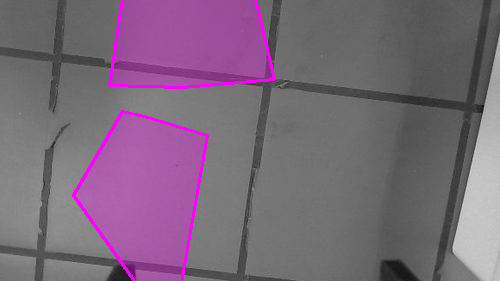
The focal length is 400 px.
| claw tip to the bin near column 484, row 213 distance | 37.9cm. |
